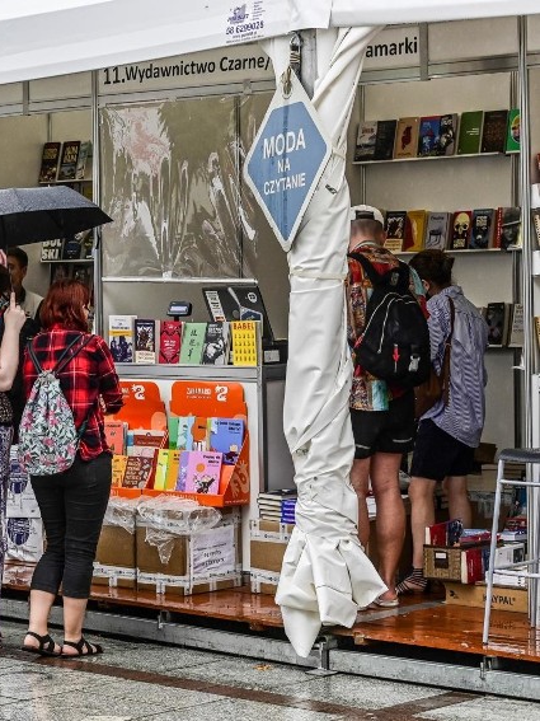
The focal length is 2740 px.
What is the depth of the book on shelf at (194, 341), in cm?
1475.9
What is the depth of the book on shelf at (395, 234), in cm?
1731.0
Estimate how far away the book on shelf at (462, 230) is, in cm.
1693.3
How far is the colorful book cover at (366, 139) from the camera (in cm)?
1744.1
